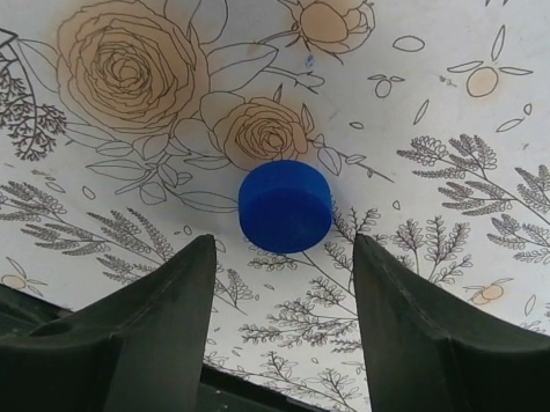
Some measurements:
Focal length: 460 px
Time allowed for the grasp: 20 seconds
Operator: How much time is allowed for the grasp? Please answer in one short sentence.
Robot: The time allowed for the grasp is 20 seconds.
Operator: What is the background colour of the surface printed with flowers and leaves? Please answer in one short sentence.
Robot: The background of the surface is white.
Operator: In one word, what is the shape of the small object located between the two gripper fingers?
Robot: Cylindrical
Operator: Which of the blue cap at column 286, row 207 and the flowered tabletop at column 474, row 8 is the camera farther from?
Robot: The blue cap.
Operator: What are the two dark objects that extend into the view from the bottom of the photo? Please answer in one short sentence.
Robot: They are the fingers of the gripper.
